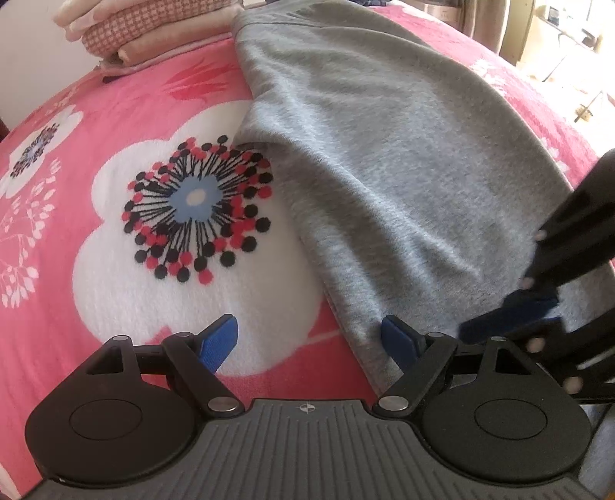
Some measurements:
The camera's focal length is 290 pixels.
Camera-to-spot at pixel (82, 245) range?
1: 71 millimetres 2: 190 millimetres 3: 311 millimetres 4: 117 millimetres
Answer: 2: 190 millimetres
What's the camera's distance to the spot at pixel (147, 261)?
1: 287 millimetres 2: 180 millimetres
Answer: 2: 180 millimetres
How far does the camera sit from the spot at pixel (177, 299)?
1: 351 millimetres 2: 168 millimetres
Answer: 2: 168 millimetres
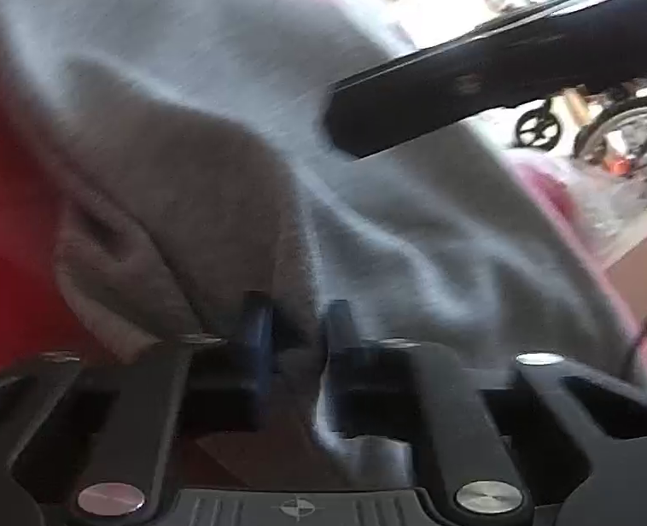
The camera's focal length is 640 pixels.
Camera-to-spot at pixel (63, 96) range?
1: 186 millimetres 2: 350 millimetres
Answer: 1: 186 millimetres
What's the camera's distance to the spot at pixel (193, 146)?
1: 495 millimetres 2: 289 millimetres 3: 169 millimetres 4: 98 millimetres
Answer: 3: 169 millimetres
How far does the camera sit from the spot at pixel (563, 267)?
1: 292 millimetres 2: 170 millimetres 3: 99 millimetres 4: 57 millimetres
Answer: 1: 292 millimetres
